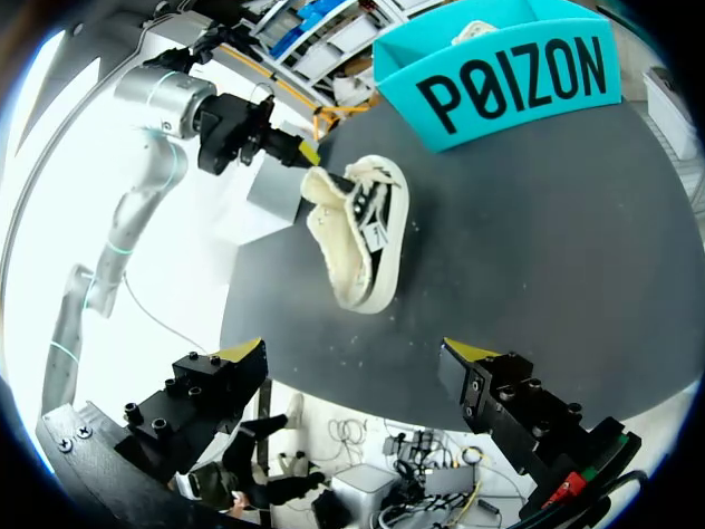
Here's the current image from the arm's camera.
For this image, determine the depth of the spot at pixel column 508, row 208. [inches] I'd estimate 9.3in.
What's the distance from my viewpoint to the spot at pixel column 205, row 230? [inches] Approximately 56.1in.
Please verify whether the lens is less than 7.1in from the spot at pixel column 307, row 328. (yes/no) No.
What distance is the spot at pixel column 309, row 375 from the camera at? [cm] It's roughly 37.2cm from the lens.
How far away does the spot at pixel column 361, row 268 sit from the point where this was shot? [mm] Maybe 301mm.
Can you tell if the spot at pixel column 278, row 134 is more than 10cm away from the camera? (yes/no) Yes.
